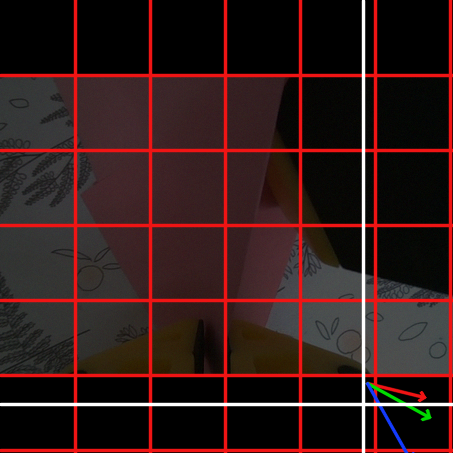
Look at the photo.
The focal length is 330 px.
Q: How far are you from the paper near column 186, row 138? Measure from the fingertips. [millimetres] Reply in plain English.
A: 60 mm, roughly.
